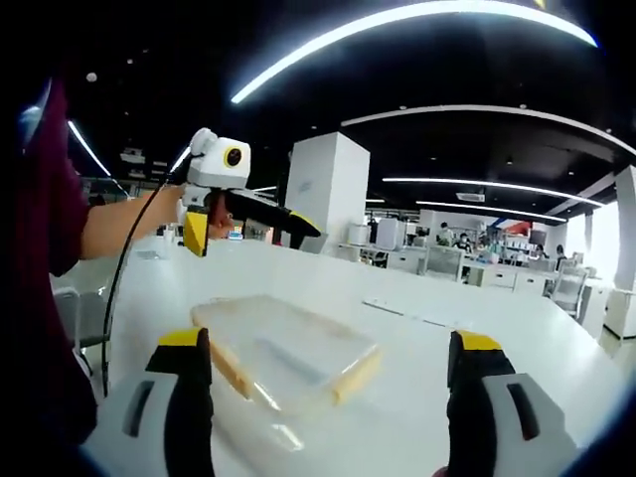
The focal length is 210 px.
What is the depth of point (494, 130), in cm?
217.3
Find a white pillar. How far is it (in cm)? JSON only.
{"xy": [330, 164], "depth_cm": 322.8}
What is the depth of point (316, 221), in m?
3.317
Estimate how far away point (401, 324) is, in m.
0.426
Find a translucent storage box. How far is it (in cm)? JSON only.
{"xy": [292, 360], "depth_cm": 14.8}
